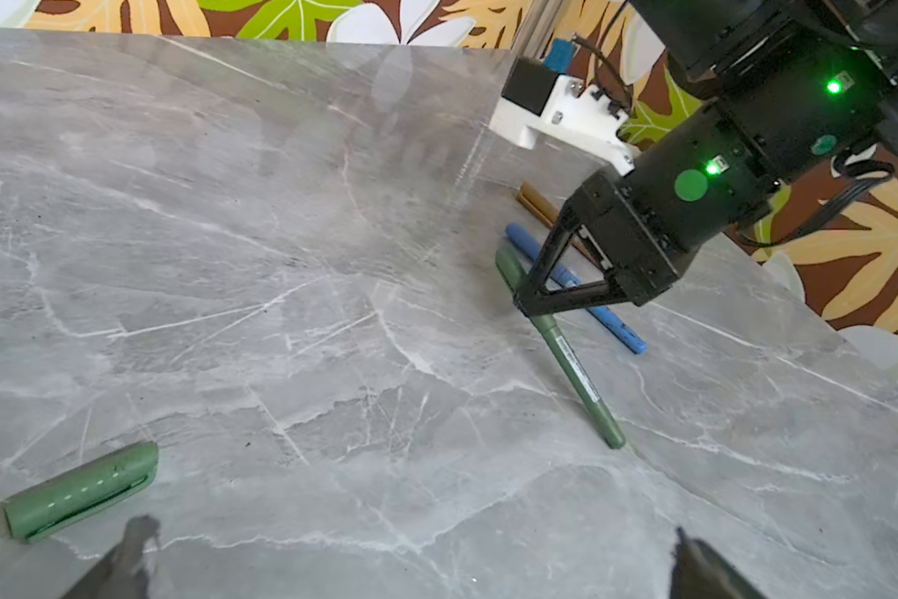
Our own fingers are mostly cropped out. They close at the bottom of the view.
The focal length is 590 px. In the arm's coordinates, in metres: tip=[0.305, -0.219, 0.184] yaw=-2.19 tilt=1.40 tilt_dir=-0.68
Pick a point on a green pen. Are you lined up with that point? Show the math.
Green pen: pixel (573, 370)
Where the gripper would land, going straight down: below the image
Offset right in the image ≈ 0.169 m
Offset up in the image ≈ 0.213 m
Image right, in the arm's axes = (cos(yaw), sin(yaw)) = (cos(-2.19), sin(-2.19)) = (-0.580, -0.814)
Image up, in the arm's axes = (-sin(yaw), cos(yaw)) = (0.814, -0.580)
Move = offset right × image right + offset up × image up = 0.169 × (-0.580, -0.814) + 0.213 × (0.814, -0.580) = (0.075, -0.261) m
Target = tip + move = (0.305, -0.219) + (0.075, -0.261) = (0.380, -0.480) m
Distance to move = √(0.075² + (-0.261)²) = 0.272 m
Lined up (within 0.02 m)? 0.272 ≥ 0.02, so no
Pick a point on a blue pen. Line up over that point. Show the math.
Blue pen: pixel (619, 329)
Where the gripper would land, going straight down: below the image
Offset right in the image ≈ 0.232 m
Offset up in the image ≈ 0.277 m
Image right, in the arm's axes = (cos(yaw), sin(yaw)) = (cos(-2.19), sin(-2.19)) = (-0.580, -0.814)
Image up, in the arm's axes = (-sin(yaw), cos(yaw)) = (0.814, -0.580)
Move = offset right × image right + offset up × image up = 0.232 × (-0.580, -0.814) + 0.277 × (0.814, -0.580) = (0.091, -0.350) m
Target = tip + move = (0.305, -0.219) + (0.091, -0.350) = (0.396, -0.569) m
Distance to move = √(0.091² + (-0.350)²) = 0.362 m
Lined up before moving (within 0.02 m)? 0.362 ≥ 0.02, so no
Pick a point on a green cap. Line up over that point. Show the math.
Green cap: pixel (78, 489)
Where the gripper would land, going straight down: below the image
Offset right in the image ≈ -0.082 m
Offset up in the image ≈ 0.093 m
Image right, in the arm's axes = (cos(yaw), sin(yaw)) = (cos(-2.19), sin(-2.19)) = (-0.580, -0.814)
Image up, in the arm's axes = (-sin(yaw), cos(yaw)) = (0.814, -0.580)
Move = offset right × image right + offset up × image up = -0.082 × (-0.580, -0.814) + 0.093 × (0.814, -0.580) = (0.123, 0.013) m
Target = tip + move = (0.305, -0.219) + (0.123, 0.013) = (0.428, -0.206) m
Distance to move = √(0.123² + 0.013²) = 0.124 m
Lined up before moving (within 0.02 m)? 0.124 ≥ 0.02, so no
